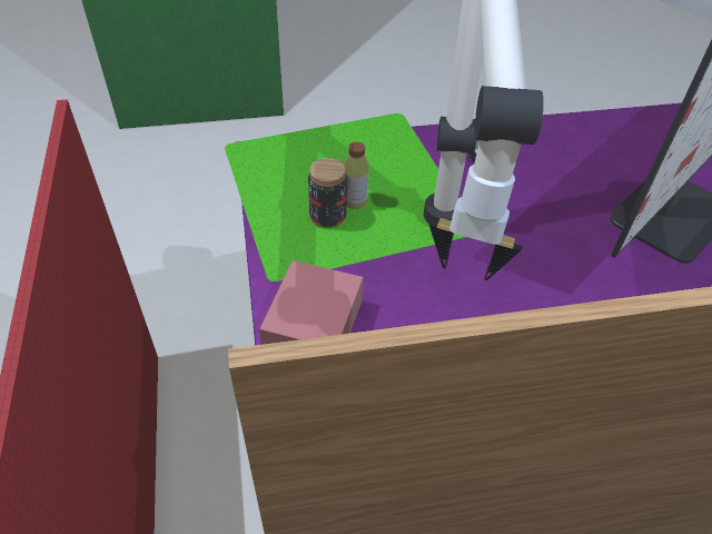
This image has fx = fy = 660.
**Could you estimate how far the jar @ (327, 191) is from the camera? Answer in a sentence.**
The estimated depth of the jar @ (327, 191) from the camera is 1.2 m.

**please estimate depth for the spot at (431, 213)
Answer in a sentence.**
In this image, the depth of the spot at (431, 213) is roughly 1.2 m.

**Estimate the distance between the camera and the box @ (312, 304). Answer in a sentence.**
The camera is separated from the box @ (312, 304) by 1.0 m.

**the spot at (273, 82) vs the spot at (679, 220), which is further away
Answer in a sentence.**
Of the spot at (273, 82) and the spot at (679, 220), the more remote from the camera is the spot at (273, 82).

